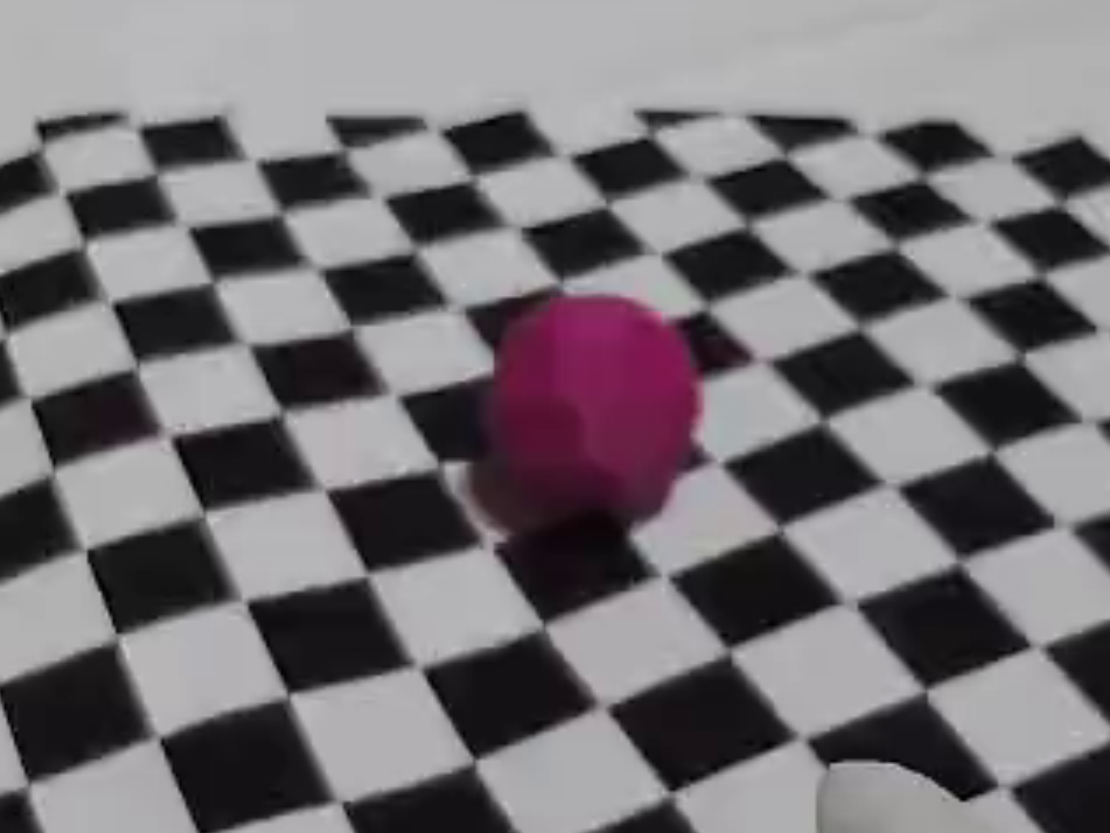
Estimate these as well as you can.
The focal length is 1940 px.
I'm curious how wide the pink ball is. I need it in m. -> About 0.031 m.
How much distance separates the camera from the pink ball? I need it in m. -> About 0.282 m.
